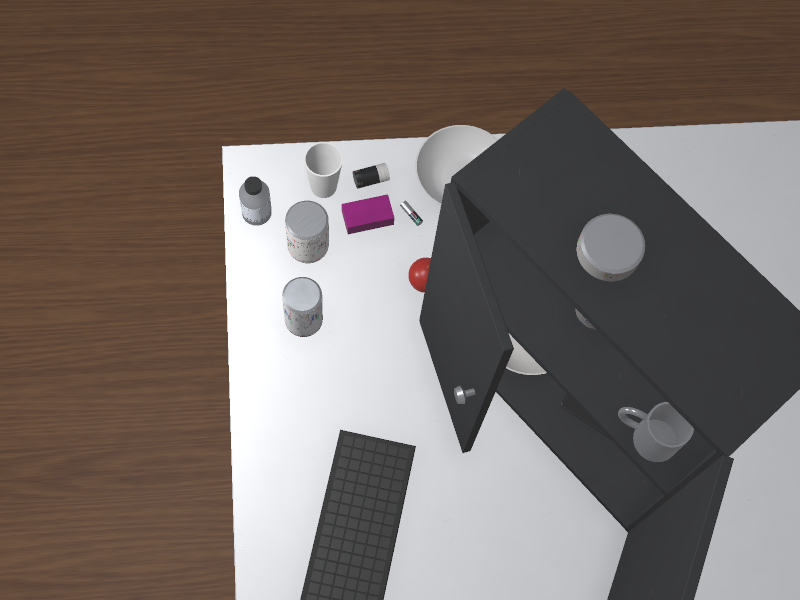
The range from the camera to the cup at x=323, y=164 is 7 ft.
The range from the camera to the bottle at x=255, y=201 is 7 ft.
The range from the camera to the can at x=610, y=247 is 5 ft.
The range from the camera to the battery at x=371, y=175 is 7 ft.
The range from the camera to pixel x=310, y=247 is 7 ft.
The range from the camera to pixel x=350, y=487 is 7 ft.
